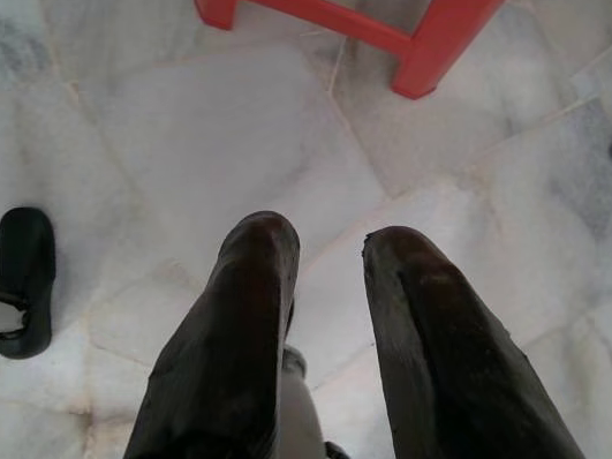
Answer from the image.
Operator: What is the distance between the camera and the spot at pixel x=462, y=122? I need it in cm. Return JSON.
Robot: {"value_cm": 66.0}
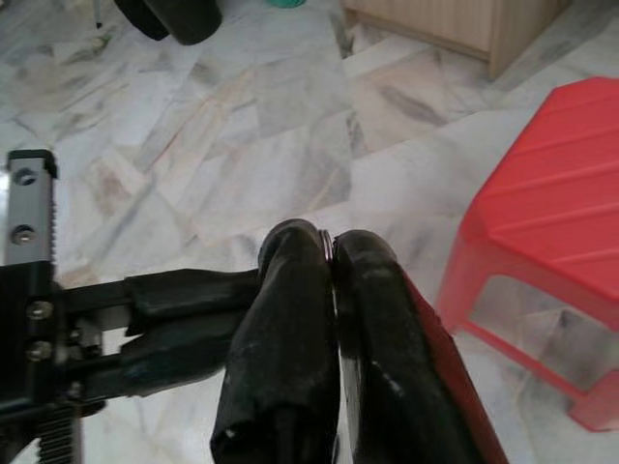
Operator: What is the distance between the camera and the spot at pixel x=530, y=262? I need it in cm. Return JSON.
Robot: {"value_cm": 41.6}
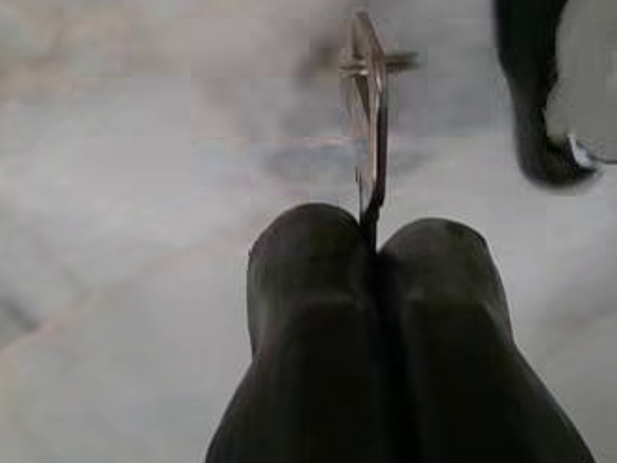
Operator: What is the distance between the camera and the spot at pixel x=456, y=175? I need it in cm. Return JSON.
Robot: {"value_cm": 62.9}
